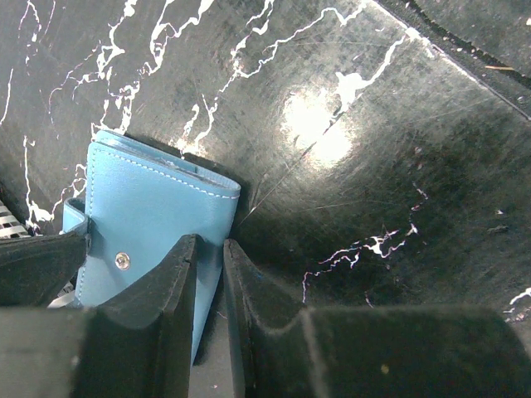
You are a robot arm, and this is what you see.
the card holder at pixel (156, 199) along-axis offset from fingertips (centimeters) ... 1.6
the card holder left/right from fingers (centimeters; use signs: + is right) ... -2.2
